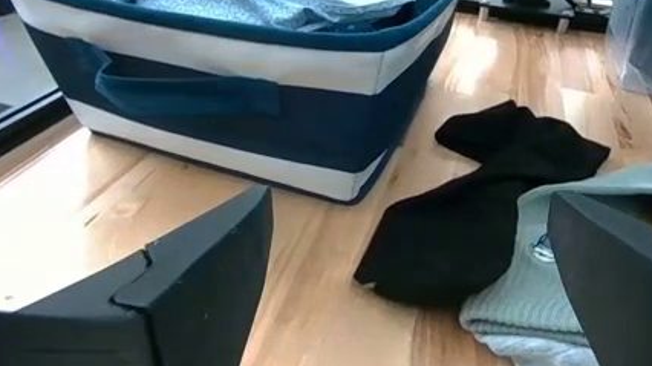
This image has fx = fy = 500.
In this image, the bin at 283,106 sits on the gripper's left.
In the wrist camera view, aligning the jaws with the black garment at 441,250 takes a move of 0.03 m to the right and 0.10 m down.
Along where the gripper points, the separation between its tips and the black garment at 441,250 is 0.15 m.
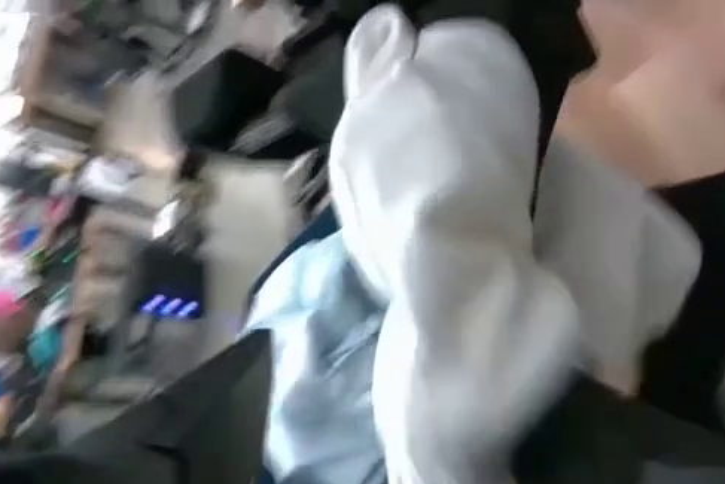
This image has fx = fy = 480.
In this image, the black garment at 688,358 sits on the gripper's right.
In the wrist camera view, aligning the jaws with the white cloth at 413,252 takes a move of 0.00 m to the right and 0.03 m up.
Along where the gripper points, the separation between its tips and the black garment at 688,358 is 0.14 m.
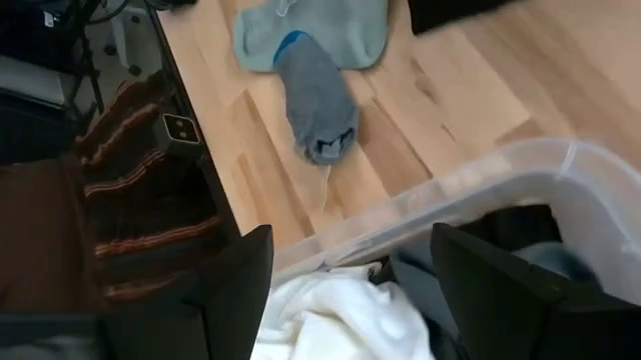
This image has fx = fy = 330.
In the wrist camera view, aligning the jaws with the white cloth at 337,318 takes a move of 0.01 m to the left and 0.08 m down.
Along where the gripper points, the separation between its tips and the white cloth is 0.04 m.
